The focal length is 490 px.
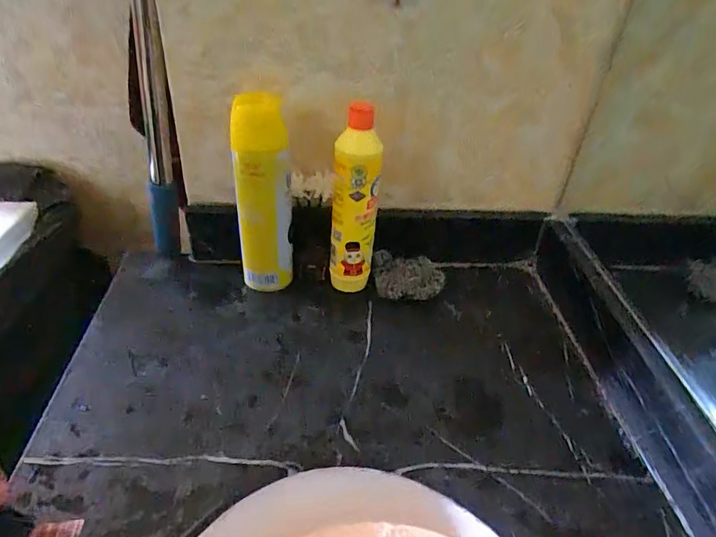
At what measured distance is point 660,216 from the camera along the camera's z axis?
0.693 metres

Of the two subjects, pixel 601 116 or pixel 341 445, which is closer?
pixel 341 445

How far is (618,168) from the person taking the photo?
2.096ft

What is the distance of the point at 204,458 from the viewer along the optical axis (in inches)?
17.77

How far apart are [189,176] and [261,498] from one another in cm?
41.3

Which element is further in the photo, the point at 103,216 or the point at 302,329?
the point at 103,216

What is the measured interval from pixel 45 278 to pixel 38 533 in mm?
610

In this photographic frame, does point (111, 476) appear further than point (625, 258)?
No

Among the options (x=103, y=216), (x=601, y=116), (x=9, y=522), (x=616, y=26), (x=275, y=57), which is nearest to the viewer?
(x=9, y=522)

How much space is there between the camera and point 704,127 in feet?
2.020

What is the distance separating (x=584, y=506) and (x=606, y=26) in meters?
0.490

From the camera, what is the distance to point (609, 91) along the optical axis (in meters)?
0.590

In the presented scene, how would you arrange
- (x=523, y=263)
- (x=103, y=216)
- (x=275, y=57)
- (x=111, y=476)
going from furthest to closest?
1. (x=103, y=216)
2. (x=523, y=263)
3. (x=275, y=57)
4. (x=111, y=476)

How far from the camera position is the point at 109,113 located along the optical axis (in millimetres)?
912

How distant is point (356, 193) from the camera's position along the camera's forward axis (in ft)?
1.812

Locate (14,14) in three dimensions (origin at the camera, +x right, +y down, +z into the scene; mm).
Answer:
(-628, -465, 897)

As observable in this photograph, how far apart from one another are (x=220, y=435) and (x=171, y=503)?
0.071 meters

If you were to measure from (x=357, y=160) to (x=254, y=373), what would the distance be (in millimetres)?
254

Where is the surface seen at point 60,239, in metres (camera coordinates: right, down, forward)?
(-0.494, -0.048, 0.815)

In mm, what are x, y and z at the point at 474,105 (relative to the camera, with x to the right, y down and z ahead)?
(140, -196, 590)

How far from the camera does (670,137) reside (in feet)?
2.024

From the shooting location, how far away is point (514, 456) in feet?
1.519

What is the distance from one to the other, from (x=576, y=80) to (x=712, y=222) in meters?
0.330
